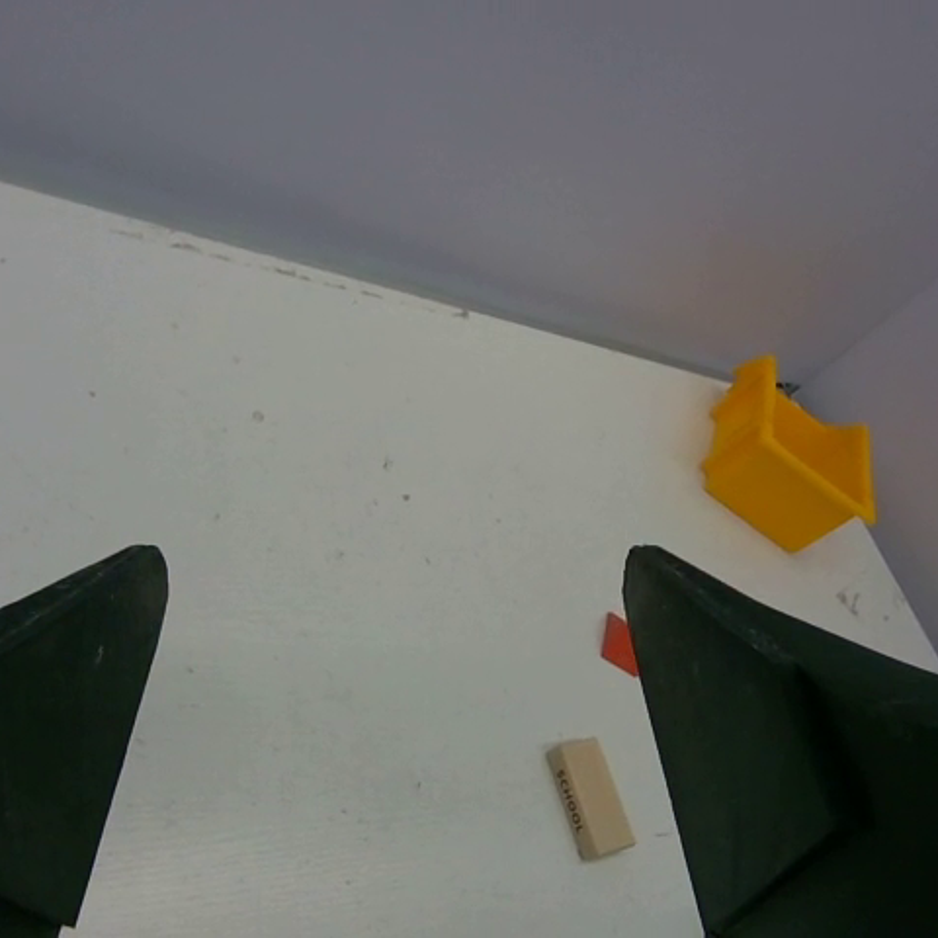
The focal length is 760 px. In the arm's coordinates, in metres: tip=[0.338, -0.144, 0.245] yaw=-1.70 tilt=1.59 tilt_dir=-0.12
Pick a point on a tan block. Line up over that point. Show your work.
Tan block: pixel (591, 794)
Going straight down, the gripper lands at: (145, 902)
Gap right in the picture ≈ 0.220 m
Gap up in the picture ≈ 0.074 m
Picture right, in the arm's axes = (cos(yaw), sin(yaw)) = (cos(-1.70), sin(-1.70)) = (-0.129, -0.992)
Picture up, in the arm's axes = (-sin(yaw), cos(yaw)) = (0.992, -0.129)
Move = gap right · picture right + gap up · picture up = 0.220 · (-0.129, -0.992) + 0.074 · (0.992, -0.129) = (0.045, -0.228) m
Goal = tip + move = (0.338, -0.144) + (0.045, -0.228) = (0.383, -0.372) m
Length of the move = √(0.045² + (-0.228)²) = 0.232 m
Already lined up (within 0.02 m)? 0.232 ≥ 0.02, so no
